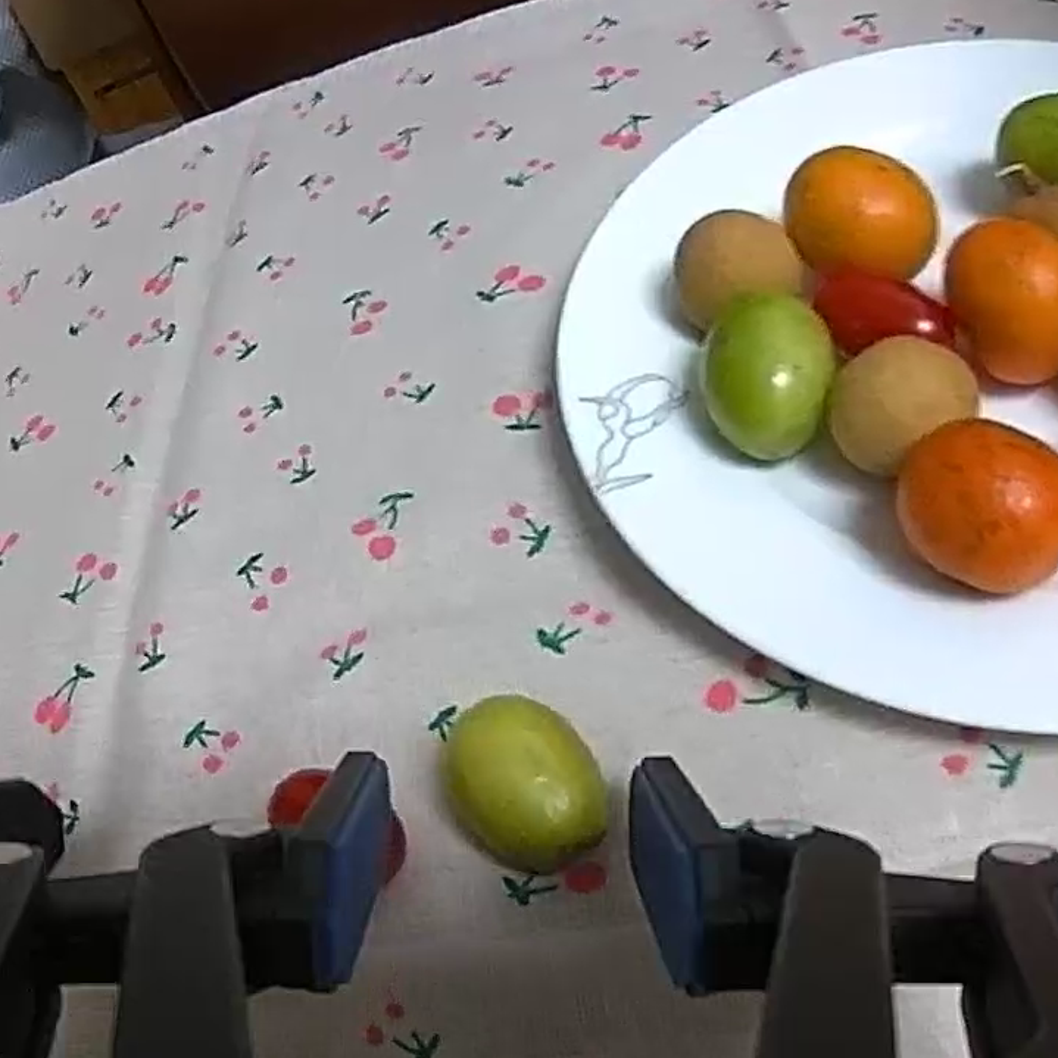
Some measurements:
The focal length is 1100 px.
Query: If you packed items into a bag while scanning the picture left to right, would the tomato at x=863, y=306 go in after the green fruit at x=518, y=771?
Result: yes
Query: Put a dot at the midpoint of the green fruit at x=518, y=771 and the tomato at x=863, y=306: is the green fruit at x=518, y=771 to the dot's left or right?
Result: left
Query: Moving the white plate at x=796, y=559 the greatest distance sideways to touch a side border, which border, right or left, would it touch?
Result: left
